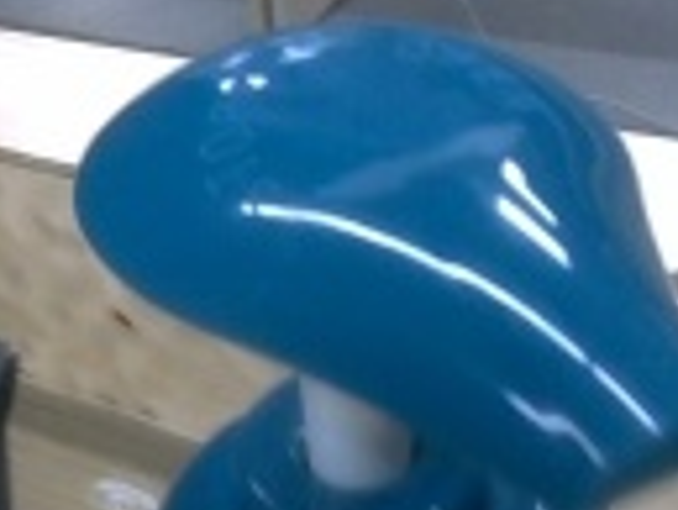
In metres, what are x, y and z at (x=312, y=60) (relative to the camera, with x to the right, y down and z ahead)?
(-0.002, -0.012, 0.074)

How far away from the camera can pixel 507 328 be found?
0.190 feet

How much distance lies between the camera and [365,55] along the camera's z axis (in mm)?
74

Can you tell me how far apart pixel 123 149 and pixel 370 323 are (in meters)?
0.02

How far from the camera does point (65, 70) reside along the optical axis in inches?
18.11

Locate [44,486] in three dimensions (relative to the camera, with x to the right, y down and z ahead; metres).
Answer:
(-0.073, 0.057, 0.276)

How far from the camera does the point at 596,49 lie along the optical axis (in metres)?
1.78

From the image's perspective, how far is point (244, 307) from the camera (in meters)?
0.06

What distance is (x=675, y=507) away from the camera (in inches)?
9.24

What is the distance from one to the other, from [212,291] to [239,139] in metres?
0.01

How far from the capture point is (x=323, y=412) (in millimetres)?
82

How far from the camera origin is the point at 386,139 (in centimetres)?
6.7

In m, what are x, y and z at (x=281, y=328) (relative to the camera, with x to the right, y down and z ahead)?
(-0.003, 0.004, 0.062)

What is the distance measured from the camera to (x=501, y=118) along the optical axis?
0.07 m
